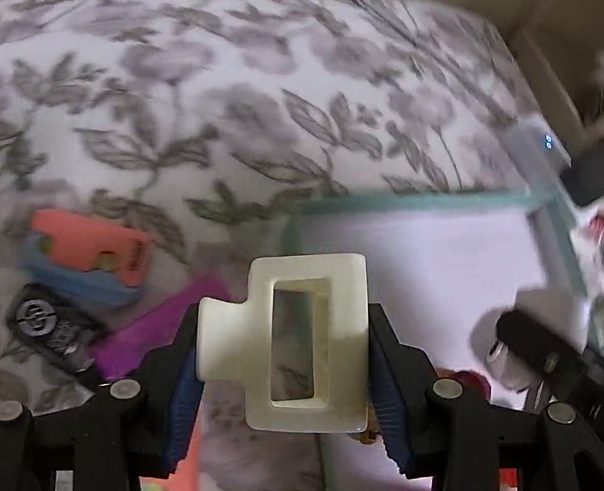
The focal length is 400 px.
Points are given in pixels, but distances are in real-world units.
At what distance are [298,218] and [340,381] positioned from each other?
13.9 centimetres

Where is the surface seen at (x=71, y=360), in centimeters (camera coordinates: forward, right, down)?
(16.3, -10.8, 5.7)

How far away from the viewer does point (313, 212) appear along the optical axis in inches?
9.12

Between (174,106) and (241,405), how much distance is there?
198 millimetres

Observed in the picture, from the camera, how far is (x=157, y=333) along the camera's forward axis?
0.184 metres

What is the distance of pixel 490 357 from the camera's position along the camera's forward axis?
0.241 meters

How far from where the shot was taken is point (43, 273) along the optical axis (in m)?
0.178

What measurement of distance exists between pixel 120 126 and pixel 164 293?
118mm

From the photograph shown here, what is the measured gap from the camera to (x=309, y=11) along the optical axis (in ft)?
1.099

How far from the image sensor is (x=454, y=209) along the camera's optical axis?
0.882ft

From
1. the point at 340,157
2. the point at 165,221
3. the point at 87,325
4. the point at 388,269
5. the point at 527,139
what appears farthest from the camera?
the point at 527,139

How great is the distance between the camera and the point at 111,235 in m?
0.194

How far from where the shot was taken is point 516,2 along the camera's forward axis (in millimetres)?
438

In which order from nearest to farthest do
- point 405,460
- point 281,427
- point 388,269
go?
point 405,460
point 281,427
point 388,269

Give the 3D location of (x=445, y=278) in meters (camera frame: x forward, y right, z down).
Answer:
(0.261, 0.098, 0.024)

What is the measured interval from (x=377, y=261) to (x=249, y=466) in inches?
5.72

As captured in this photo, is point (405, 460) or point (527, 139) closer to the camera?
point (405, 460)

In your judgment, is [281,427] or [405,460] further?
[281,427]

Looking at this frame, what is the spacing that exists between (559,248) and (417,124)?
162 millimetres

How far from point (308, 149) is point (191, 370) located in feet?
0.680

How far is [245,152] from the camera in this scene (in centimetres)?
25.6

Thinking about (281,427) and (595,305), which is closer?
(281,427)

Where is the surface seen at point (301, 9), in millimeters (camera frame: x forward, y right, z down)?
(334, 2, -224)
